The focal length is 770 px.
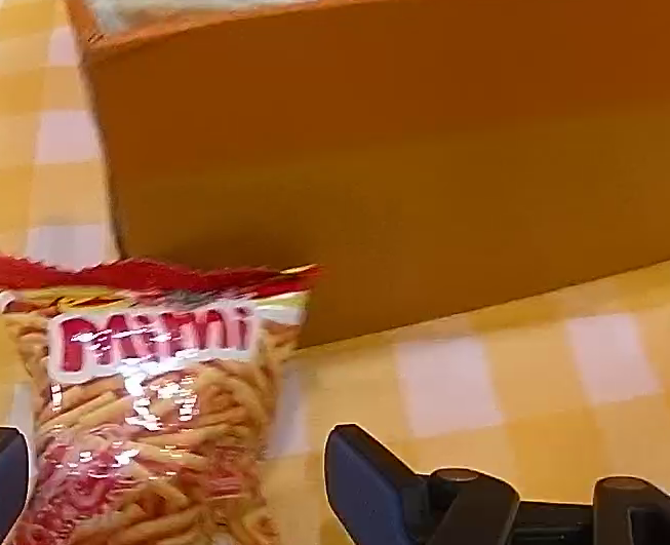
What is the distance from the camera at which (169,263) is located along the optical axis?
0.178 meters

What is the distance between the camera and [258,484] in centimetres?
18.2

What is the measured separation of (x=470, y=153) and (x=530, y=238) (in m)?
0.046

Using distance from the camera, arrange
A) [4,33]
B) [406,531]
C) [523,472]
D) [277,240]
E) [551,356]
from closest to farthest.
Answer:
[406,531]
[277,240]
[523,472]
[551,356]
[4,33]

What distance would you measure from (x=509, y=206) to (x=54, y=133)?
0.177 m

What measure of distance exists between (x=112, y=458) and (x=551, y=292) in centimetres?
15.3

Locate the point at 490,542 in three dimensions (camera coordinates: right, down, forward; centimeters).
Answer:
(2.0, 3.2, 8.8)

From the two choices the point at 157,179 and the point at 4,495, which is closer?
the point at 4,495

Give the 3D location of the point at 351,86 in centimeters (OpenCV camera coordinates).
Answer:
(0.4, -3.8, 15.4)

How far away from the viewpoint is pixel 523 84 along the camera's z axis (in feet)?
0.553

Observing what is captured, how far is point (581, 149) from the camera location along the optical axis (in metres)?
0.193

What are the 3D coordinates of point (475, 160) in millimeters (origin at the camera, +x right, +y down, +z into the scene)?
(35, -27, 183)

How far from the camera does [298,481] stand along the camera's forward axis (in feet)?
0.653

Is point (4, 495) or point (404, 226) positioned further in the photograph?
point (404, 226)

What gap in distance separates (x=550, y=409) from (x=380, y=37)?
0.408ft

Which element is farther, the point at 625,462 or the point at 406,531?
the point at 625,462

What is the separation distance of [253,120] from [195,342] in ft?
0.165

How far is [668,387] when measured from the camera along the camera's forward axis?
226mm

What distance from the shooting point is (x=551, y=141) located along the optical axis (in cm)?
18.6

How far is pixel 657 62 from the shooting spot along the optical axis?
17.7cm

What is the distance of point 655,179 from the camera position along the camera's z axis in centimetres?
21.4

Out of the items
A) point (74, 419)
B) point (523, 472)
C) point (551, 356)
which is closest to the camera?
point (74, 419)

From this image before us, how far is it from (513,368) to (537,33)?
0.346 ft
